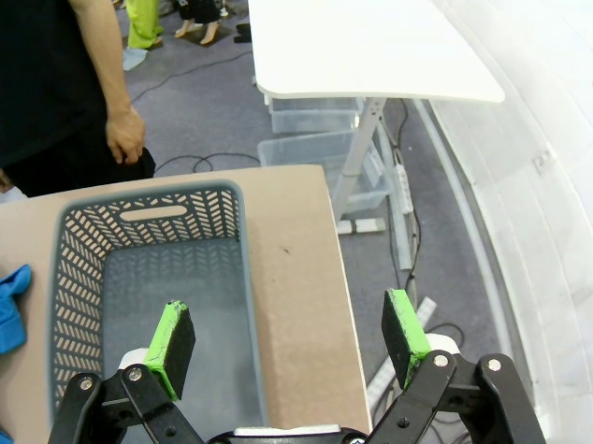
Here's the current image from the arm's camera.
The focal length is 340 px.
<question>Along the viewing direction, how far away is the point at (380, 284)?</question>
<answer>About 140.5 cm from the camera.</answer>
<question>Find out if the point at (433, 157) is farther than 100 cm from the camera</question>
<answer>Yes.</answer>
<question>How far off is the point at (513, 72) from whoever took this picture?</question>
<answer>113.6 cm or so.</answer>
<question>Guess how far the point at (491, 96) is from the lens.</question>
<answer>The point at (491, 96) sits about 66.8 cm away.</answer>
